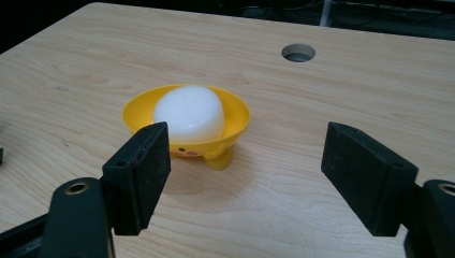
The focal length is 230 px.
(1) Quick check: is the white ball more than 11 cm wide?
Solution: no
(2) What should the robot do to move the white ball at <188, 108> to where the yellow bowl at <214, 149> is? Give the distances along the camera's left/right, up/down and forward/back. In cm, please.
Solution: 2.4 cm right, then 3.7 cm down, then 0.8 cm back
